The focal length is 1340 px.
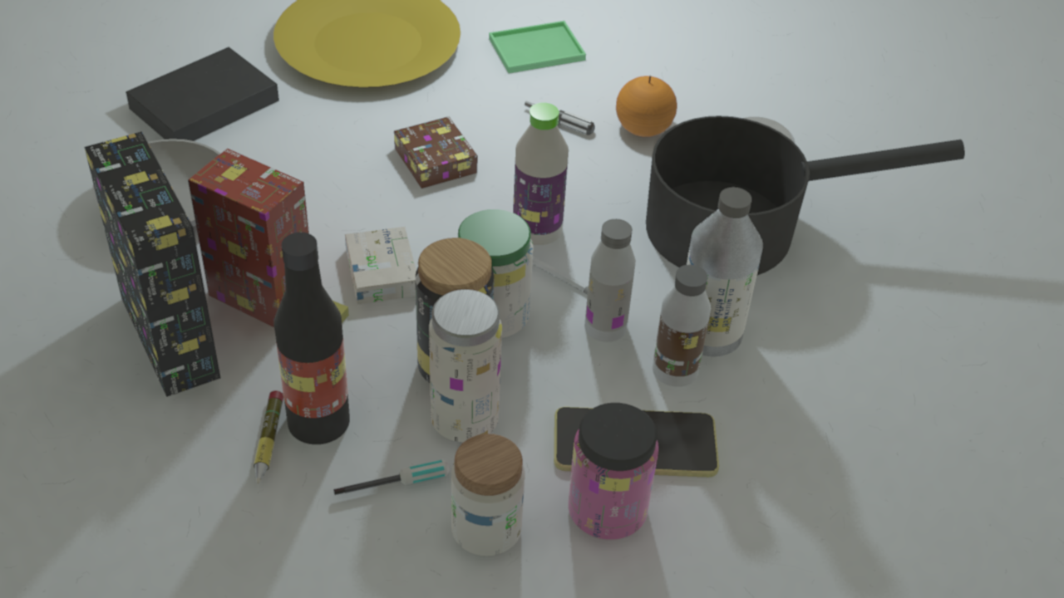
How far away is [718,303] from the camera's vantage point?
1317mm

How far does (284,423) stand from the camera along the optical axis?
1284mm

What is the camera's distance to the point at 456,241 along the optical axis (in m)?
1.26

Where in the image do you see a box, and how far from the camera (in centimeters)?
(381, 265), 141.1 centimeters

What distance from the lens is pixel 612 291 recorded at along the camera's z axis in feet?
4.35

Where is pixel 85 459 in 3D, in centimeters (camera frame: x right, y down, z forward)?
(-41.5, 15.0, 124.4)

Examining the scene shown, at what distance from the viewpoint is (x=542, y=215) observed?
1448 millimetres

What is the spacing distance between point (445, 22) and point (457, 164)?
0.30 m

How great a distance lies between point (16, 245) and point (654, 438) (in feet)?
2.45

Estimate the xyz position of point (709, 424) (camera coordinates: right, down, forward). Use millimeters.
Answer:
(172, 122, 1295)

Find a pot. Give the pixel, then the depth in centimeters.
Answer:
(755, 169), 153.5 centimeters

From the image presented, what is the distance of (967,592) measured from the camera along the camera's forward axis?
118.1 centimetres

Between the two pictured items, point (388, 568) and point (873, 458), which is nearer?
point (388, 568)

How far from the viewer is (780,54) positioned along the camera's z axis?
176.2 centimetres

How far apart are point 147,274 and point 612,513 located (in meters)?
0.46

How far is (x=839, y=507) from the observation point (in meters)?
1.24

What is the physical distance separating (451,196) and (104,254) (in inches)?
15.19

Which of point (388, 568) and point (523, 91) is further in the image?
point (523, 91)

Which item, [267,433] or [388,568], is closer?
[388,568]
